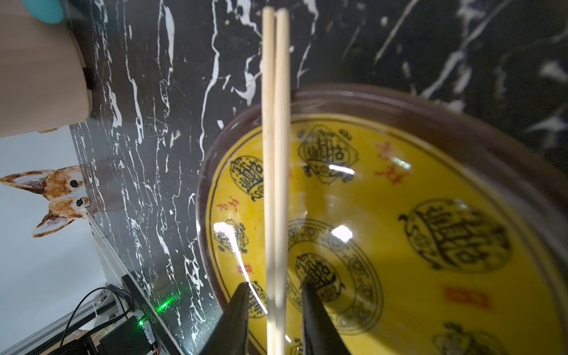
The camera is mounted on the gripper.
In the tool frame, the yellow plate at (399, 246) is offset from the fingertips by 1.4 inches right, 1.6 inches up and 0.4 inches back.
